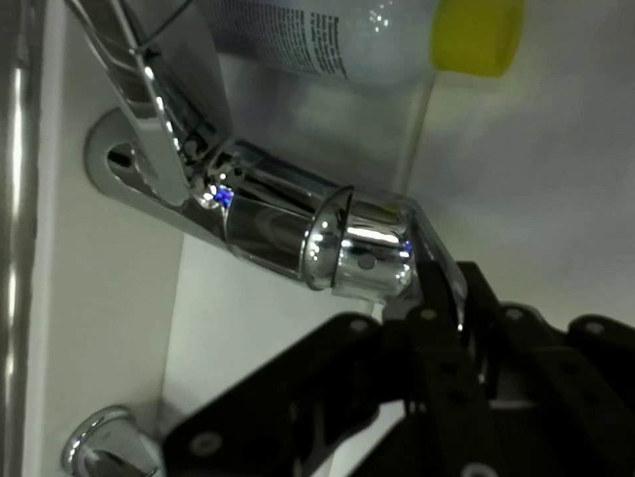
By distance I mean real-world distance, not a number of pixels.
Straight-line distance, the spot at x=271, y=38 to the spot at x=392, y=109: 8.0 centimeters.
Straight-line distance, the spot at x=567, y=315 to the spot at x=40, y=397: 33.2 centimeters.
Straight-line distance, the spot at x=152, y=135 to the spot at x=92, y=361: 21.9 centimeters.
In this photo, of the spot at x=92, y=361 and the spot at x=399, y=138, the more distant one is the spot at x=92, y=361.
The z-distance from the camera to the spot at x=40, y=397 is 33.4 centimeters.
